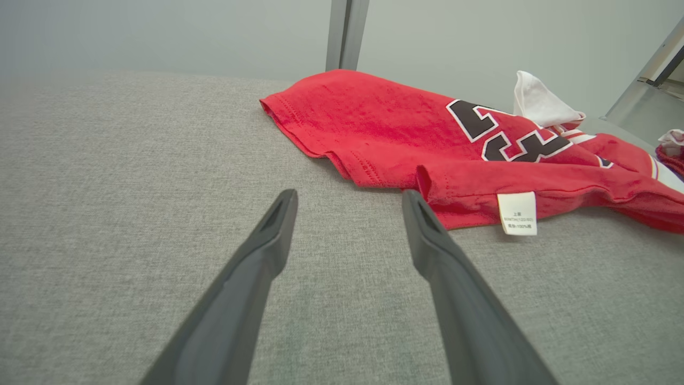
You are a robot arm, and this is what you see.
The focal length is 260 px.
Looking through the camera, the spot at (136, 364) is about 4.3 inches away.
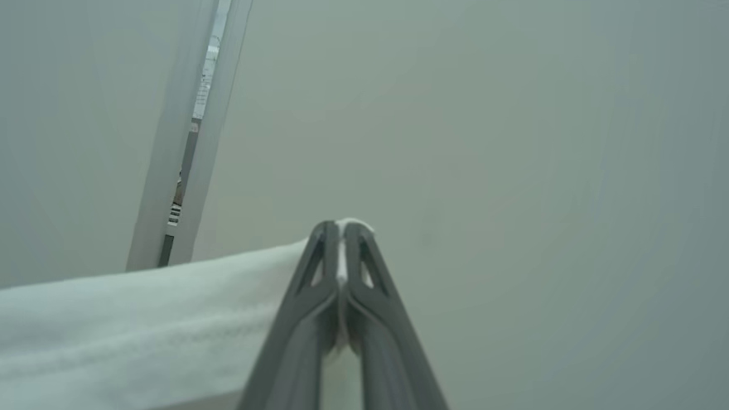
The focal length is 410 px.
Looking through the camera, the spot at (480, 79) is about 22.4 inches away.
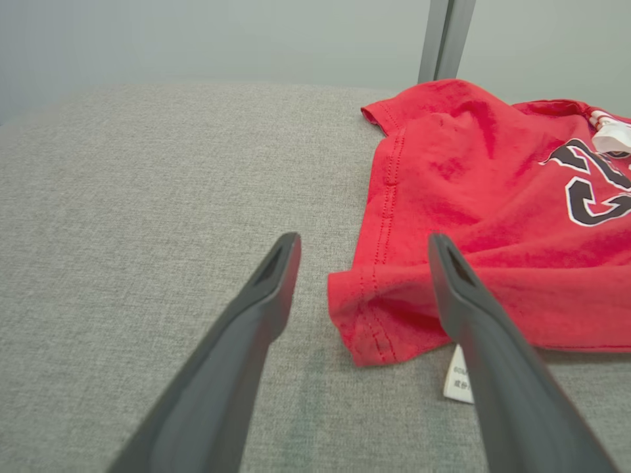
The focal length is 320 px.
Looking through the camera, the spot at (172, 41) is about 24.3 inches away.
